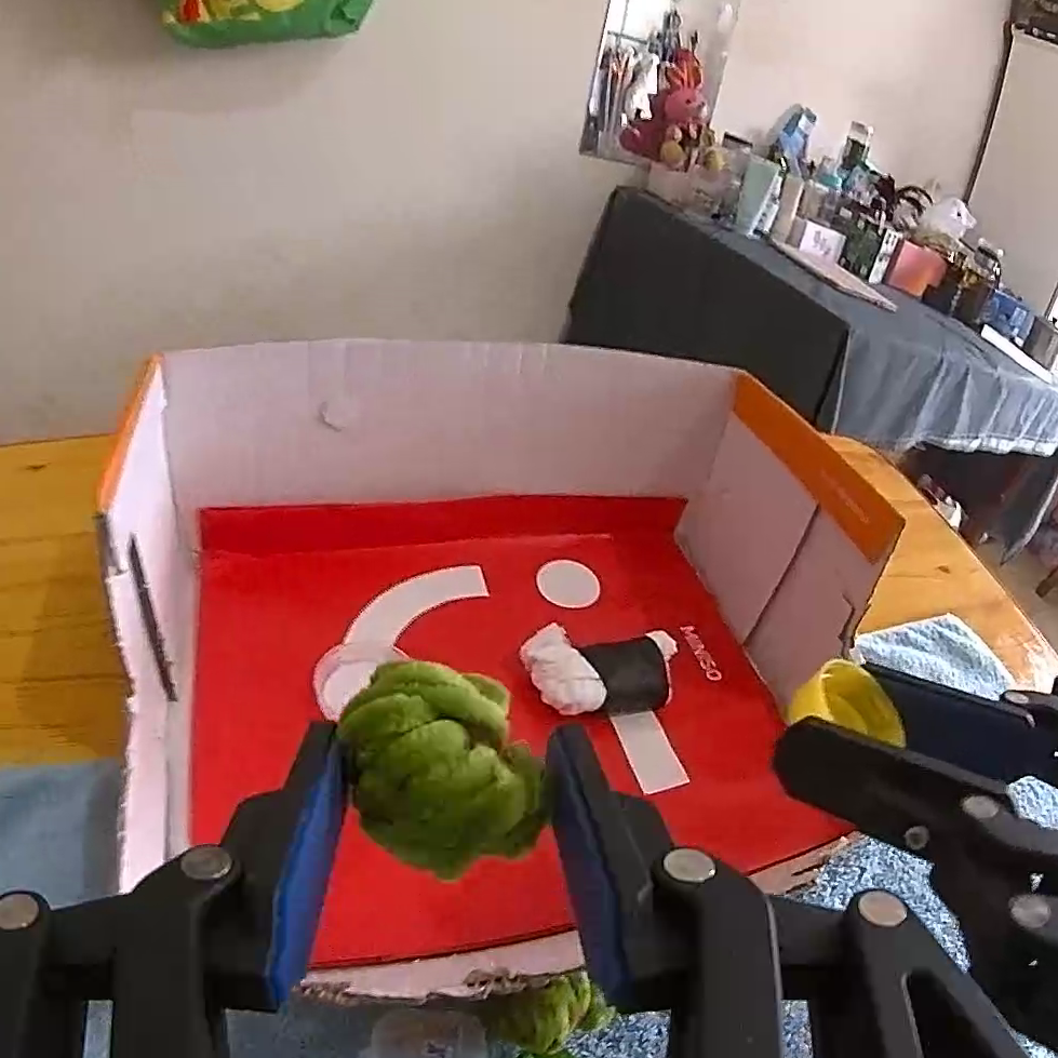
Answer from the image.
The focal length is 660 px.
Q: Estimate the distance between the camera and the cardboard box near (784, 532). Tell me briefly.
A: Looks like 283 mm.
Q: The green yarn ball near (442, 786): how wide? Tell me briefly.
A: roughly 29 mm
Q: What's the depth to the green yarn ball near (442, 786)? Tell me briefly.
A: Maybe 103 mm.
